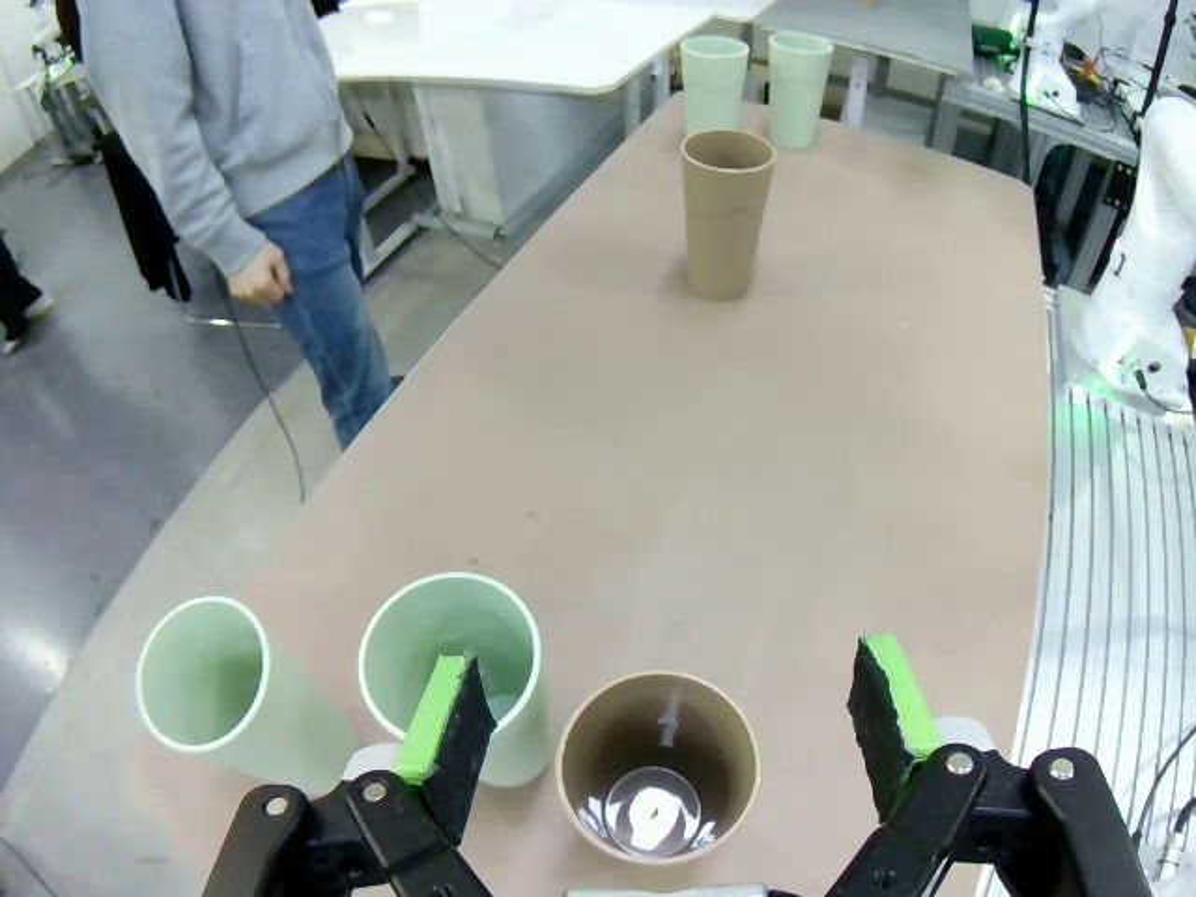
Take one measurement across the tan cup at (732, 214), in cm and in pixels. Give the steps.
Actual size ≈ 7.2 cm
Edges: (686, 214), (763, 214)
Size in pixels = 763 − 686 = 77 px
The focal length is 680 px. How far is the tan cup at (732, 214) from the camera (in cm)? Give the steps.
Distance from the camera = focal length × actual size / size in pixels = 680 × 7.2 / 77 = 63.6 cm
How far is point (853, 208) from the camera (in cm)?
79.2
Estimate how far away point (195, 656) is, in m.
0.331
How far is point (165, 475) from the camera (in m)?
1.720
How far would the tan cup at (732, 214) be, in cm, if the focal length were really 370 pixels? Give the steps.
Distance from the camera = focal length × actual size / size in pixels = 370 × 7.2 / 77 = 34.6 cm
